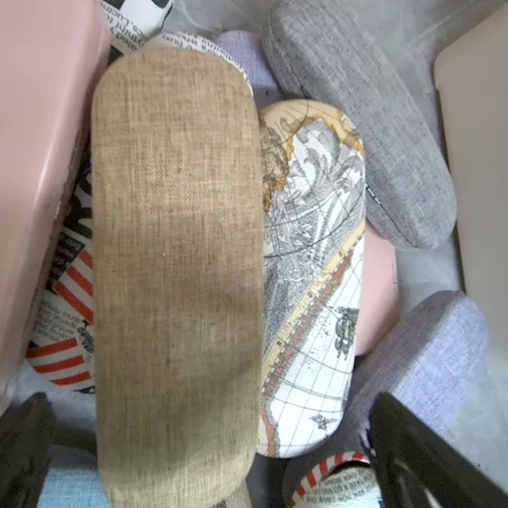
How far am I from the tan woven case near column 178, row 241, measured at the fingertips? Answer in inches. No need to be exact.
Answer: 2 inches
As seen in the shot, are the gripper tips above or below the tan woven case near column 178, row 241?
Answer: below
